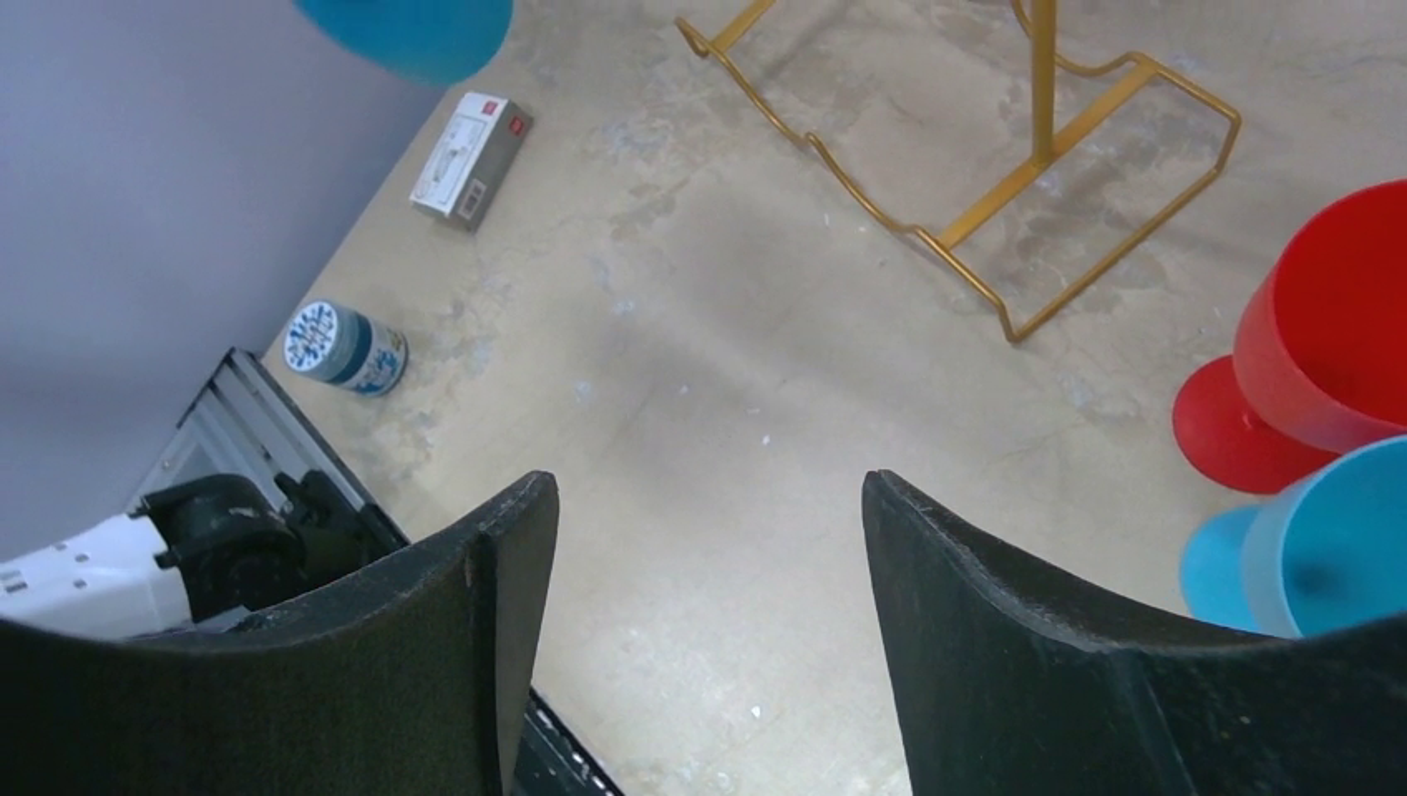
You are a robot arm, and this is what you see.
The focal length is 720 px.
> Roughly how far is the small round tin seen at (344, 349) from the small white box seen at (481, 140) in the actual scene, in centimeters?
20.4
